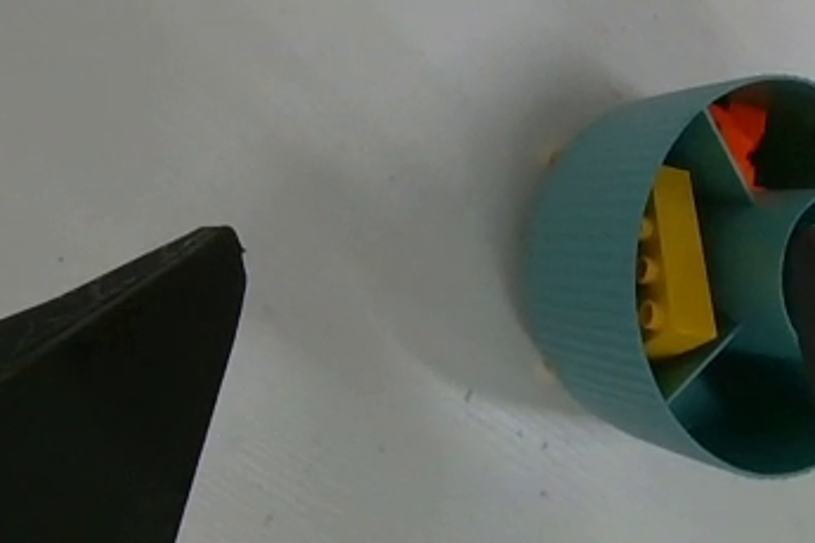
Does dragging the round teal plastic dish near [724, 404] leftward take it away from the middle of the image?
no
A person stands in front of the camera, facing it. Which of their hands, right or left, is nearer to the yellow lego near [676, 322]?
left
